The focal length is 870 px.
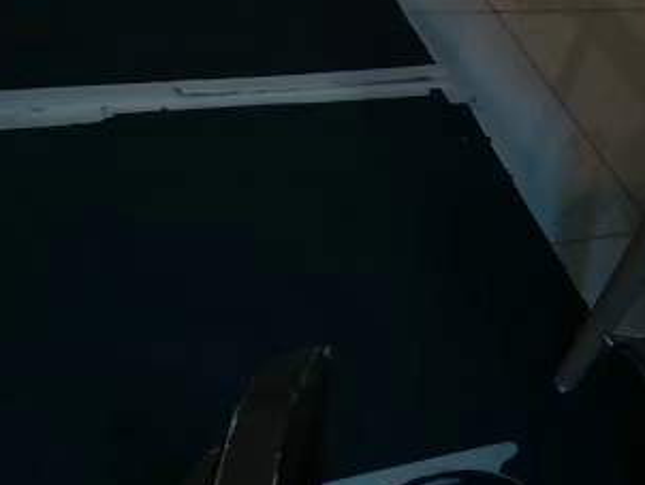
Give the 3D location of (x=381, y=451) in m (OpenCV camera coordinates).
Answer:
(0.037, 0.130, 0.529)

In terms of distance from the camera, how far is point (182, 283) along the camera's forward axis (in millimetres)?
598

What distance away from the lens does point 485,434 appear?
0.55m

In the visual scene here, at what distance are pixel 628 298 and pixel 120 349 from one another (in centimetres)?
33.1

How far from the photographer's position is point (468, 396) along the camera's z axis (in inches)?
22.24

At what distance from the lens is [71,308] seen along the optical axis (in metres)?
0.58

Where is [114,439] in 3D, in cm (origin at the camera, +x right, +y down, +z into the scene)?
(-12.3, 11.7, 51.8)

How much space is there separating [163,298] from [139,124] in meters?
0.18

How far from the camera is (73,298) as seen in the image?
1.907 ft

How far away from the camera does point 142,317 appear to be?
22.70 inches

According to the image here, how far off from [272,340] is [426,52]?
0.42 metres

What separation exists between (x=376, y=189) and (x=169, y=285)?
19.0 centimetres

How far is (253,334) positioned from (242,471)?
1.639 ft

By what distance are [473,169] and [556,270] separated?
0.12 meters

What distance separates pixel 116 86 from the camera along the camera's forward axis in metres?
0.73

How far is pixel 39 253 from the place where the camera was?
1.976 feet

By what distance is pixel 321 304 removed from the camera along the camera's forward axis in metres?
0.60

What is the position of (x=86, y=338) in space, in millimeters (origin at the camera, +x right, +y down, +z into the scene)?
(-151, 62, 562)
